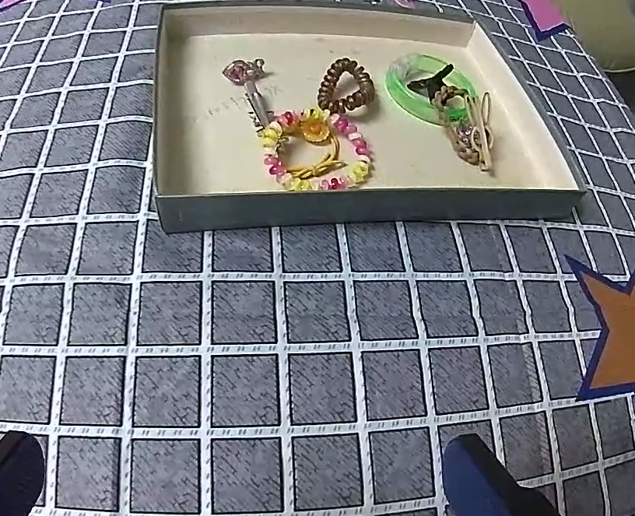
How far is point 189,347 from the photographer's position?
239mm

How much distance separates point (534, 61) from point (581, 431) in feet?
1.266

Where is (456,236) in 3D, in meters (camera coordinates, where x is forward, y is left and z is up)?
(0.307, -0.091, 0.015)

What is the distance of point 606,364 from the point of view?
0.280 meters

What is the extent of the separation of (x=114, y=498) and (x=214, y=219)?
15.9 cm

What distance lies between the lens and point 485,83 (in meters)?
0.408

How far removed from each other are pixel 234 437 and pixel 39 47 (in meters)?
0.375

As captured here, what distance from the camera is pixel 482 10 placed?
0.499 m

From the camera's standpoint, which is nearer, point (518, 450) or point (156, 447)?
point (156, 447)

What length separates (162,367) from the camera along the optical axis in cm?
23.1

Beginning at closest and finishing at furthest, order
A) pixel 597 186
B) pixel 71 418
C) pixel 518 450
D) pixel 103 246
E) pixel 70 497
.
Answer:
pixel 70 497 < pixel 71 418 < pixel 518 450 < pixel 103 246 < pixel 597 186

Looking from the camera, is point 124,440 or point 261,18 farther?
point 261,18

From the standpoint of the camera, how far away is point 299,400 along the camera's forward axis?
0.773 feet

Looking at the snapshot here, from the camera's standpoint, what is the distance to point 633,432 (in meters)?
0.259

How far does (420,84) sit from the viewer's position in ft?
1.192

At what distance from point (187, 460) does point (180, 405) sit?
0.093ft

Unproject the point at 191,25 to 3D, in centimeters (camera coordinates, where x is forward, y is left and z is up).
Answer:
(36.5, 9.9, 20.0)

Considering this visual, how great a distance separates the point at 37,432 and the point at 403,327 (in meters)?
0.205

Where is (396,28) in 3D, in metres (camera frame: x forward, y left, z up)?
(0.406, -0.079, 0.212)

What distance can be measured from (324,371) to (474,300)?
10.6 cm

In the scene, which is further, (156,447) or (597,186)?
(597,186)

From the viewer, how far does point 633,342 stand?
11.57 inches

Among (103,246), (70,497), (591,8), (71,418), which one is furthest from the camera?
(591,8)
